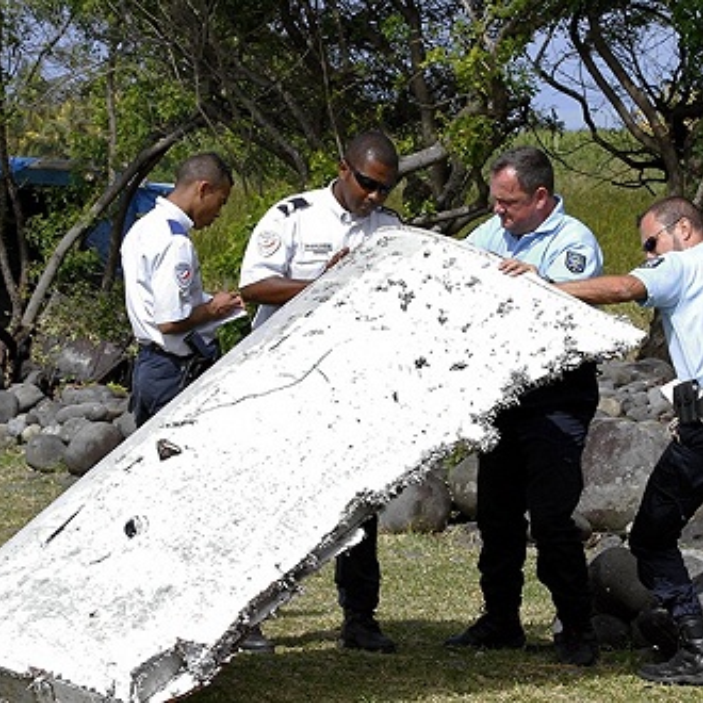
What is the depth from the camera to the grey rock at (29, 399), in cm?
1675.0
